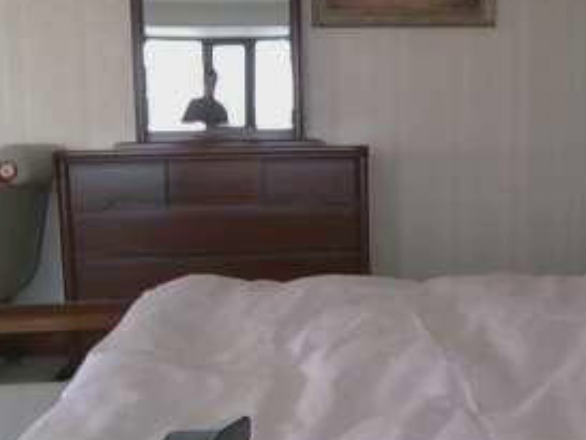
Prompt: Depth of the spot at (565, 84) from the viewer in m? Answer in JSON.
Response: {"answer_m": 3.74}

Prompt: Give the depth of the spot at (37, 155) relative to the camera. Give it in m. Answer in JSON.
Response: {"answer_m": 3.13}

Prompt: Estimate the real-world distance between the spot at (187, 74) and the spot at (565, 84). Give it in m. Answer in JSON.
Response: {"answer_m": 1.67}

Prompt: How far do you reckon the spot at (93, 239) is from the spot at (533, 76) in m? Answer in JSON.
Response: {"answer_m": 2.01}

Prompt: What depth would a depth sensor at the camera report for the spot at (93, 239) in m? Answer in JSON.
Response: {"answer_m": 3.28}

